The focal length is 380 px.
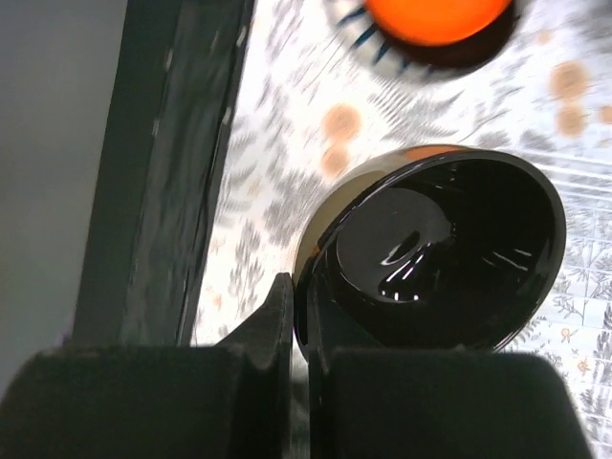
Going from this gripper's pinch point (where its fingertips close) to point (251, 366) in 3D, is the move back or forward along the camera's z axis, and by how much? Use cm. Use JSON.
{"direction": "back", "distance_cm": 10.7}

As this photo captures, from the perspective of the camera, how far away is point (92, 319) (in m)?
0.42

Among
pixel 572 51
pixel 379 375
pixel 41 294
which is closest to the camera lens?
pixel 379 375

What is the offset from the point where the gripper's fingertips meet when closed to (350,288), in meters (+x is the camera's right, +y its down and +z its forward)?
(0.022, 0.007, 0.030)

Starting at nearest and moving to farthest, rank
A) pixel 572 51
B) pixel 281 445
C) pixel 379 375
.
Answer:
pixel 379 375
pixel 281 445
pixel 572 51

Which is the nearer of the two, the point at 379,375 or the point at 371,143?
the point at 379,375

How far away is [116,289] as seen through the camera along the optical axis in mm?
416

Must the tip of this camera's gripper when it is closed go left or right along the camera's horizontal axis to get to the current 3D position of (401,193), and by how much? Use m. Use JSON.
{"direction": "right", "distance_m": 0.044}

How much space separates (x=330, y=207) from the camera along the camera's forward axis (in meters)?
0.13

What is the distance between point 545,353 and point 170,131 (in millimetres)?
471

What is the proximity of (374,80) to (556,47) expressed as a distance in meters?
0.19

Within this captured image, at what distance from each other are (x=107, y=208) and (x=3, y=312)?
17.3 cm

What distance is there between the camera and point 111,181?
408 mm

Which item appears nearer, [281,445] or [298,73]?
[281,445]

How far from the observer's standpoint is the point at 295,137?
1.307 ft

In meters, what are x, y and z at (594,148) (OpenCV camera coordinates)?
(0.301, -0.089, 0.389)

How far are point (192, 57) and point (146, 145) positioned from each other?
10.6cm

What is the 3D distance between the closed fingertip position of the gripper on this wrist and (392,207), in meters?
0.06

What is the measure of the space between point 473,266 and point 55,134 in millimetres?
441

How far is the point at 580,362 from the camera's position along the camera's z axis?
0.40 metres

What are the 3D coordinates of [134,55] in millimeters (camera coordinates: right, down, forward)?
(-184, -191, 399)

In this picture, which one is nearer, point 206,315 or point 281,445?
point 281,445

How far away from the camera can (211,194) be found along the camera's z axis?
0.41 m

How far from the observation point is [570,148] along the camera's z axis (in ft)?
1.28

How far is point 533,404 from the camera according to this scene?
3.1cm

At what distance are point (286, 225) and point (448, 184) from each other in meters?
0.26

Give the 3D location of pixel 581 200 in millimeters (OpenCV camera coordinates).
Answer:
(291, -35, 392)
